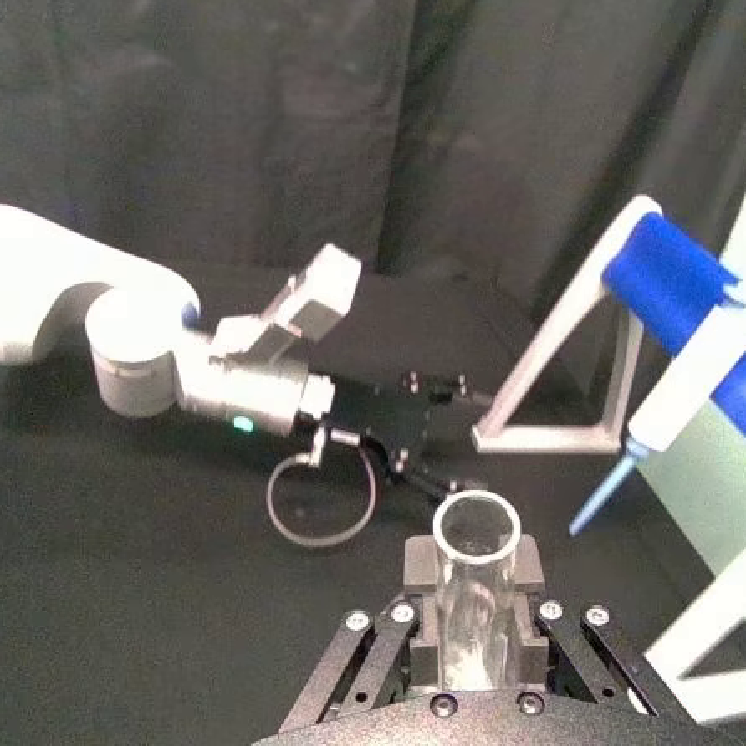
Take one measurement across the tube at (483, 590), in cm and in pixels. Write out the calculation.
True size ≈ 1.9 cm
Edges: (437, 590), (514, 590)
Apparent size = 514 − 437 = 77 px
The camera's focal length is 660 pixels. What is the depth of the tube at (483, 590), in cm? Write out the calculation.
Distance = focal length × true size / apparent size = 660 × 1.9 / 77 = 16.3 cm
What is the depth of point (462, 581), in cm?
16.1
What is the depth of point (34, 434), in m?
0.55
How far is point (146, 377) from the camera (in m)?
0.45
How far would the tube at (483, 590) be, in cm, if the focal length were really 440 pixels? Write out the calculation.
Distance = focal length × true size / apparent size = 440 × 1.9 / 77 = 10.9 cm
